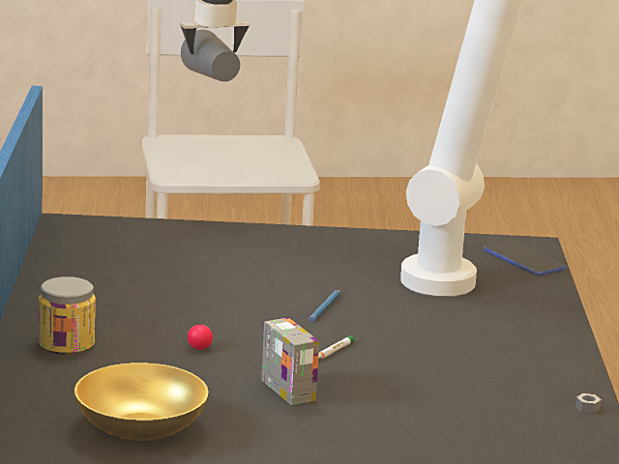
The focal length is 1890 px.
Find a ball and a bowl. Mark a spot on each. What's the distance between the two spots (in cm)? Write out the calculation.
Ball: pixel (199, 336), depth ~ 296.2 cm
Bowl: pixel (141, 399), depth ~ 277.3 cm
Offset in the image plane ~ 11.0 cm
Depth offset = 296.2 - 277.3 = 18.9 cm
Total distance = sqrt(offset in the image plane**2 + depth offset**2) = sqrt(11.0**2 + 18.9**2) = 21.9 cm
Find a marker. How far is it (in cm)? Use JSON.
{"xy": [336, 347], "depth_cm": 299.8}
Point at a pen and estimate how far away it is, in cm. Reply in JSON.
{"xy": [324, 305], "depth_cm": 315.6}
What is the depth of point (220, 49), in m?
3.338
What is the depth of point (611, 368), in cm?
500.6
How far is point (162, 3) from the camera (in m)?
5.053
